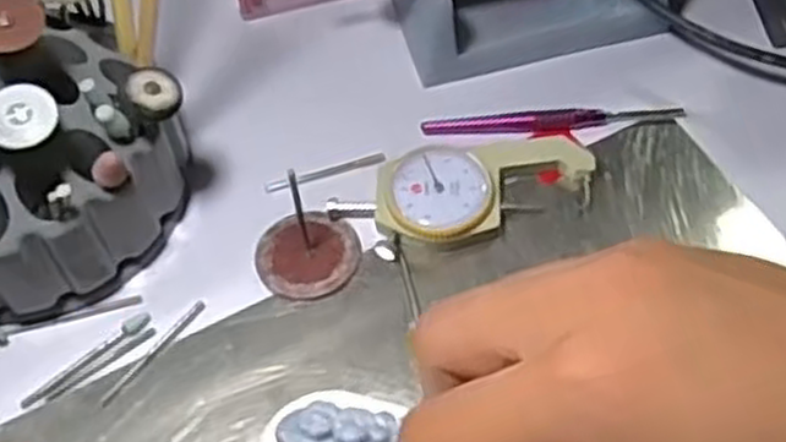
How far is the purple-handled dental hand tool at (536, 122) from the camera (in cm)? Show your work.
Opposite edges: (422, 122), (678, 117)
Physical size across the view ~ 9.7 cm
Size in pixels = sqrt((678 - 422)**2 + (122 - 117)**2) = 256 px
Focal length ~ 960 px
Distance = focal length * physical size / size in pixels = 960 * 9.7 / 256 = 36.4 cm
